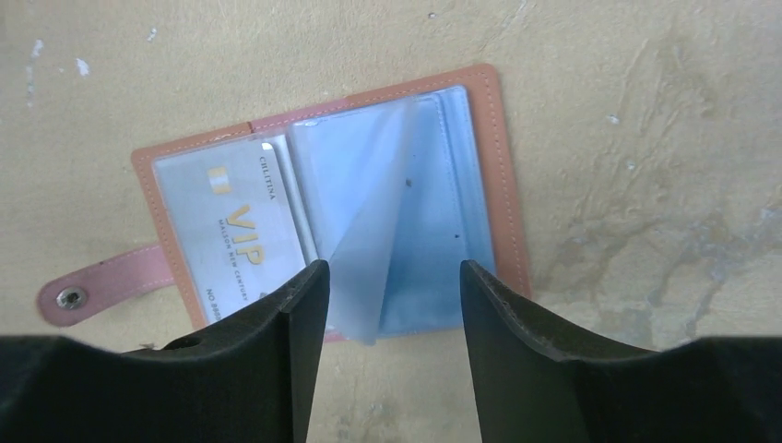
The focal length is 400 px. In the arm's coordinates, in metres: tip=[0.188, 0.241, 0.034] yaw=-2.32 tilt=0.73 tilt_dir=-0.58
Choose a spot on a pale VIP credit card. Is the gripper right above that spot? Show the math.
Pale VIP credit card: at (220, 184)
Spot straight below the gripper: (402, 254)
Offset right in the image ≈ -0.082 m
Offset up in the image ≈ 0.029 m
Image right, in the arm's axes = (cos(yaw), sin(yaw)) = (cos(-2.32), sin(-2.32)) = (-0.681, -0.732)
Image up, in the arm's axes = (-sin(yaw), cos(yaw)) = (0.732, -0.681)
Move = offset right × image right + offset up × image up = -0.082 × (-0.681, -0.732) + 0.029 × (0.732, -0.681) = (0.077, 0.040) m
New position = tip + move = (0.188, 0.241) + (0.077, 0.040) = (0.265, 0.281) m
Distance to move = √(0.077² + 0.040²) = 0.087 m
Lined up (within 0.02 m)? 0.087 ≥ 0.02, so no
